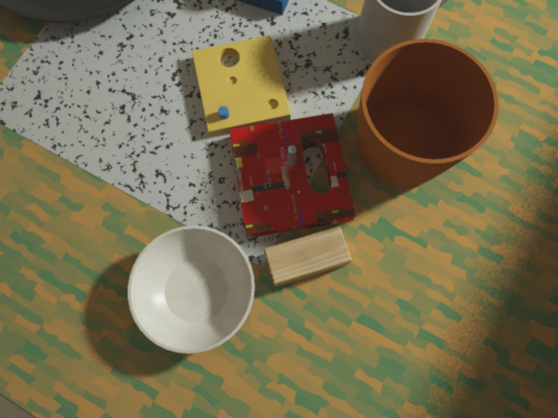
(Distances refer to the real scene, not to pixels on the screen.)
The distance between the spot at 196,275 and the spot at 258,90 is 226 mm.
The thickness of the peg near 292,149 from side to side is 9 mm.
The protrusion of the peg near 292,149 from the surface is 41 mm.
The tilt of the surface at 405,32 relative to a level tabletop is 90 degrees.
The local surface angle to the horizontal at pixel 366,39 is 90 degrees.
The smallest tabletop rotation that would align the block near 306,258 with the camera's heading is 74 degrees.
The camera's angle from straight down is 14 degrees.
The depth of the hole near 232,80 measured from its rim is 4 mm.
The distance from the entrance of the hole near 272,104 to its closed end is 6 mm.
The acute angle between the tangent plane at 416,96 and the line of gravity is 7 degrees.
